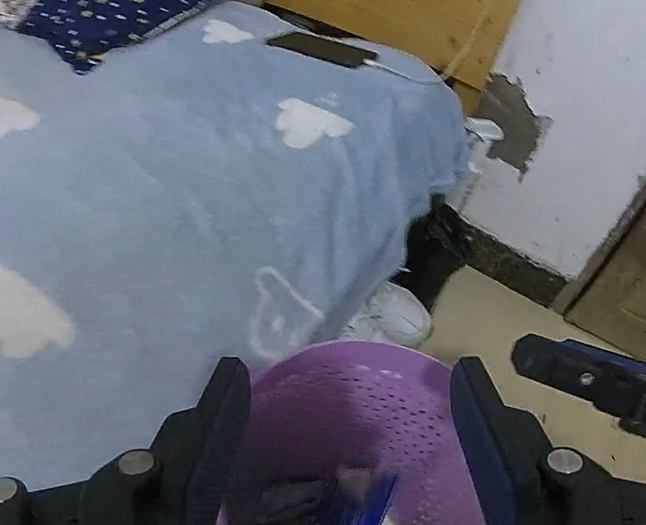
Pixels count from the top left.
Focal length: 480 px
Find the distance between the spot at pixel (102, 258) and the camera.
about 33.8 cm
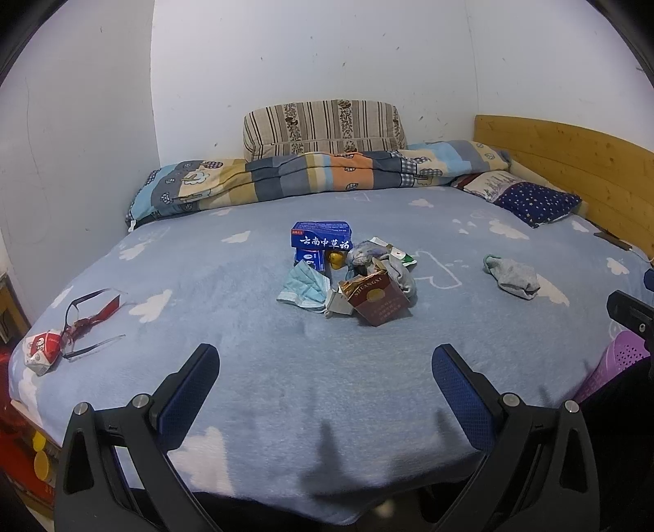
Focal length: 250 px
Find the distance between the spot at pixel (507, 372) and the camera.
about 22.0 cm
